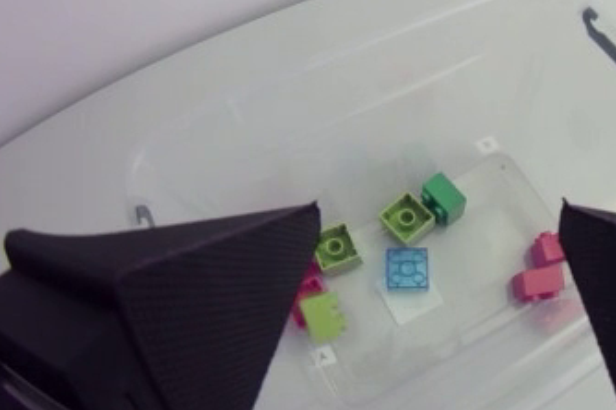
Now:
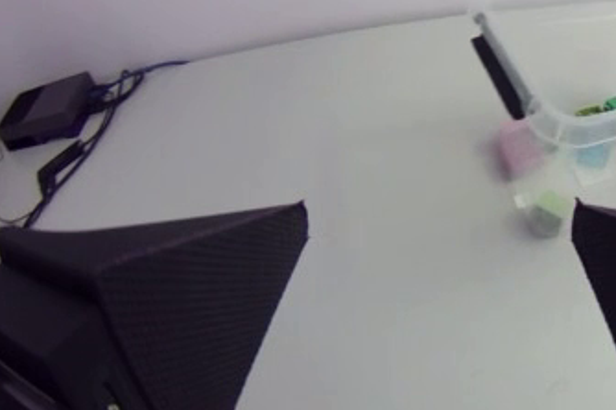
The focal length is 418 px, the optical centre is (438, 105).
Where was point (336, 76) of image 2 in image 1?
[97, 167]
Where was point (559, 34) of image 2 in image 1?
[308, 143]
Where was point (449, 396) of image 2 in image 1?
out of view
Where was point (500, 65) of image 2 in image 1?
hidden
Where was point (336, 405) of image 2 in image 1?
out of view
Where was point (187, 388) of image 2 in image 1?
on the gripper
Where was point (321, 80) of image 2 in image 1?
[84, 175]
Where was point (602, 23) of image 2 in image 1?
[385, 101]
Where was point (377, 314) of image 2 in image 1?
out of view
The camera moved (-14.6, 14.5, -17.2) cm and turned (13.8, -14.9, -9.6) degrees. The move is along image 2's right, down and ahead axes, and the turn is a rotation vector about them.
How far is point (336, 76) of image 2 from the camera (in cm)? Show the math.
In image 1: (97, 167)
Lens distortion: too large to triangulate
Depth by eye ≈ 58.4 cm
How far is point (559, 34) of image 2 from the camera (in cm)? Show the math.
In image 1: (308, 143)
Lens distortion: small
Without the rotation = (308, 143) rotated by (-13.8, 14.9, 9.6) degrees = (404, 231)
Shift in y = 231 - 34 = 197 px
Pixels from centre = 231 - 105 = 126 px
Depth = (focal length · move down - pixels from centre · move ahead) / shift = (418 · 14.5 - 126 · (-17.2)) / 197 = (6061 - (-2167.2)) / 197 = 8228.2 / 197 = 41.8 cm
